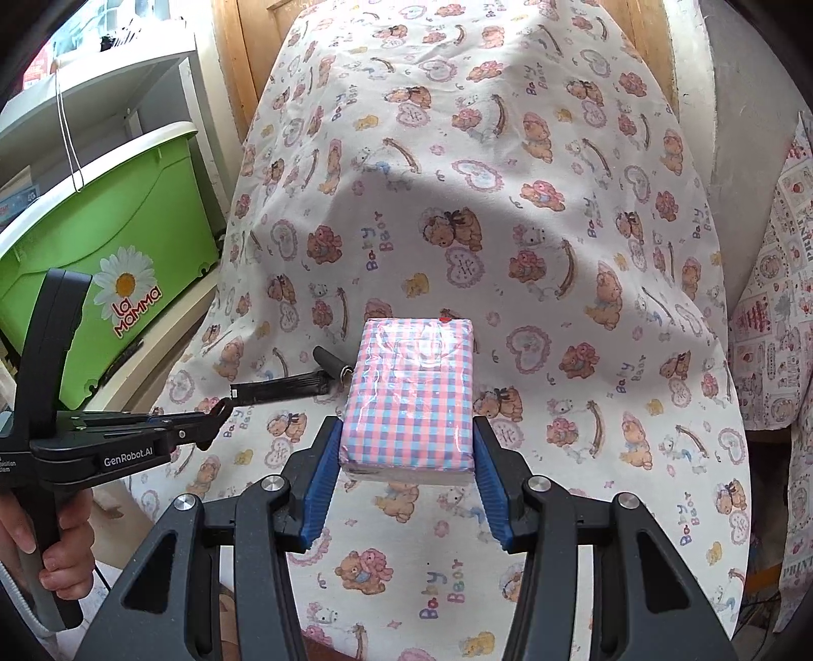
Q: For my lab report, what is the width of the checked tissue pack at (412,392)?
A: 2 inches
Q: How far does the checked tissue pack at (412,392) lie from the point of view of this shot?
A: 5 inches
